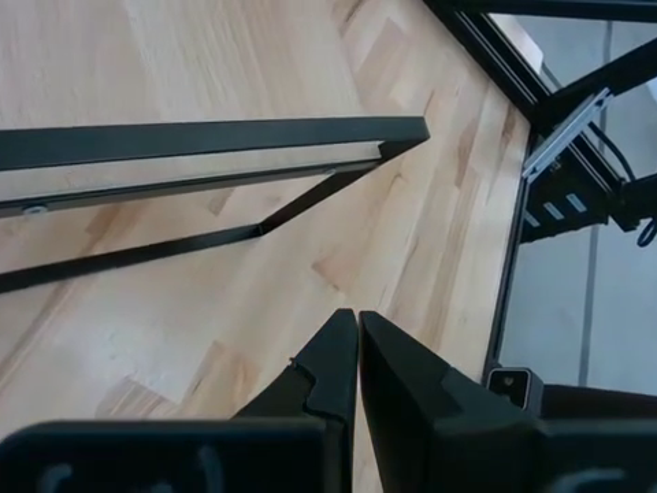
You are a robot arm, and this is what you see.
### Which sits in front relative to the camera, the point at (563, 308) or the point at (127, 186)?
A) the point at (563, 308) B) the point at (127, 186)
B) the point at (127, 186)

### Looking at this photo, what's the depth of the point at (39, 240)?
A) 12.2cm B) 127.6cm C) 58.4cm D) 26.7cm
D) 26.7cm

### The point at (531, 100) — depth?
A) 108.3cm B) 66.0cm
B) 66.0cm

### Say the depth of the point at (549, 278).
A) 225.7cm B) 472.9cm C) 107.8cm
A) 225.7cm

